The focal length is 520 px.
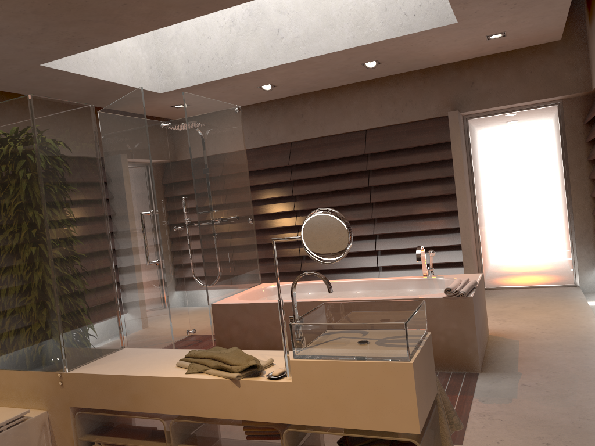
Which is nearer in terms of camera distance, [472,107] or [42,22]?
[42,22]

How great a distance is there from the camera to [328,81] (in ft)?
18.2

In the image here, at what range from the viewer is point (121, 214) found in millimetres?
4277

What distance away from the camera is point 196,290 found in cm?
524

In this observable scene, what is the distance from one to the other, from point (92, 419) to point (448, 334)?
220 cm

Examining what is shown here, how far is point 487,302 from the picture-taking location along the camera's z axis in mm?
5279

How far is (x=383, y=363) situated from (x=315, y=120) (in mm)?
4936

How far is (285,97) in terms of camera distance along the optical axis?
642cm

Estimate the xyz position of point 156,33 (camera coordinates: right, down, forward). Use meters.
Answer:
(-1.44, -1.93, 5.23)

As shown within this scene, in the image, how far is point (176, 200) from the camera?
207 inches

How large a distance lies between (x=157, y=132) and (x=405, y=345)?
4100mm

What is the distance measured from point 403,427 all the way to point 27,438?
161 cm

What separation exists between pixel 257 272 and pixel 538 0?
3.21 meters

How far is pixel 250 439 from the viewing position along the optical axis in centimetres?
203

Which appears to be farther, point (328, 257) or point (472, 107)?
point (472, 107)

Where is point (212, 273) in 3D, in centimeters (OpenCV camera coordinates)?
(-69, 42, 422)

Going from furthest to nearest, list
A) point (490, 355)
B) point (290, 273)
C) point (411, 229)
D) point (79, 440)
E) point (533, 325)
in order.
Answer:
point (290, 273) → point (411, 229) → point (533, 325) → point (490, 355) → point (79, 440)

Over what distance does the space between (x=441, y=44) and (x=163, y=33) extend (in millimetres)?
2719

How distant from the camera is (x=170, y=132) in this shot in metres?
5.22

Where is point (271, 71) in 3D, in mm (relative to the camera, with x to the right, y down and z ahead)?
(-245, -1442, 4891)

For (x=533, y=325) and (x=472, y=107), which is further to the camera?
(x=472, y=107)

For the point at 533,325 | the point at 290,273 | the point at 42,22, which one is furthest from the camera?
the point at 290,273

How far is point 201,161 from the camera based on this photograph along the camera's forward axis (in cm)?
421
